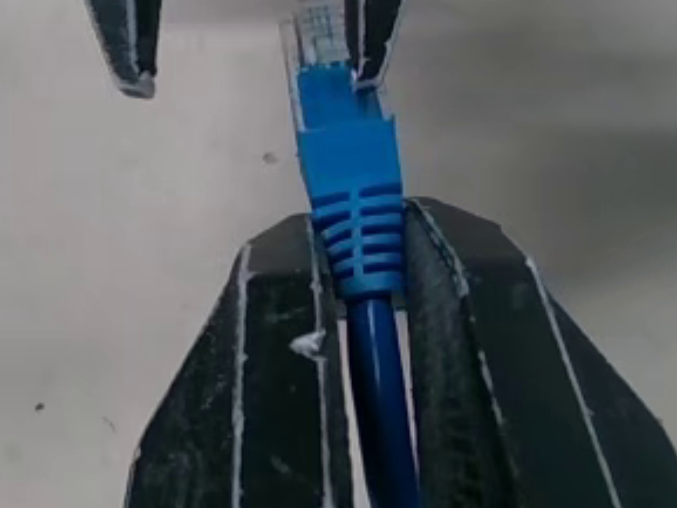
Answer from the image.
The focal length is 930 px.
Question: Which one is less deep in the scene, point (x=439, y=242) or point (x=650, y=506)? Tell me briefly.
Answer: Closer: point (x=650, y=506)

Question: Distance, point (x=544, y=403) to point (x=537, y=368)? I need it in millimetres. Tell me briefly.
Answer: About 3 millimeters.

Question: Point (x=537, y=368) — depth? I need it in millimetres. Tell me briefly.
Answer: Approximately 72 millimeters.

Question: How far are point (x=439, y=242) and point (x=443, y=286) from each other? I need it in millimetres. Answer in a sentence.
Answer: That's roughly 7 millimeters.

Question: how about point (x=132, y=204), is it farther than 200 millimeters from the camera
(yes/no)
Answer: No

